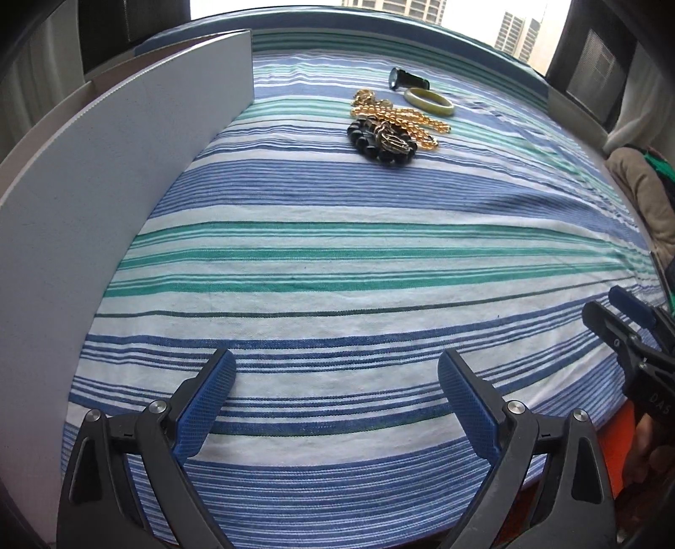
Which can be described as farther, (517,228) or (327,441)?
(517,228)

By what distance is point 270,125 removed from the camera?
221mm

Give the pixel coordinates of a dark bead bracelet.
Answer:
(382, 142)

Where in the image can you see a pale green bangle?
[429, 101]

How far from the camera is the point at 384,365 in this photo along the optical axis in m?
0.121

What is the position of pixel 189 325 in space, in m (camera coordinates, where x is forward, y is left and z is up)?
(0.121, 0.077, -0.024)

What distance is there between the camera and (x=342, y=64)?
1.227 ft

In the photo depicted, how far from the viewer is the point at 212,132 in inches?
7.95

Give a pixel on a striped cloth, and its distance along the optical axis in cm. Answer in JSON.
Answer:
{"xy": [338, 262], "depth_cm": 14.9}

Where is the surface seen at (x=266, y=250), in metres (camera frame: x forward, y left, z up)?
(0.149, 0.040, 0.017)

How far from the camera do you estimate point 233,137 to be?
0.686 feet

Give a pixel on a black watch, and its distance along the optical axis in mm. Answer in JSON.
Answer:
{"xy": [407, 79], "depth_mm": 297}

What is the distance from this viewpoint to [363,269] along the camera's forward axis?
148 millimetres

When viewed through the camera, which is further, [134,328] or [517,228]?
[517,228]

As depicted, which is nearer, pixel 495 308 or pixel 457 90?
pixel 495 308

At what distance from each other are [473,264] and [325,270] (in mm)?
100

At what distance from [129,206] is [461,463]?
25.1cm

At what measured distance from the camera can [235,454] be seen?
3.67 inches

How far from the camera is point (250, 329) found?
0.125m

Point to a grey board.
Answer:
(106,190)

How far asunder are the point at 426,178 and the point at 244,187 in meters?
0.147

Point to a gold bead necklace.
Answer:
(397,114)

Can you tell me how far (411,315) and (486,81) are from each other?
2.554ft
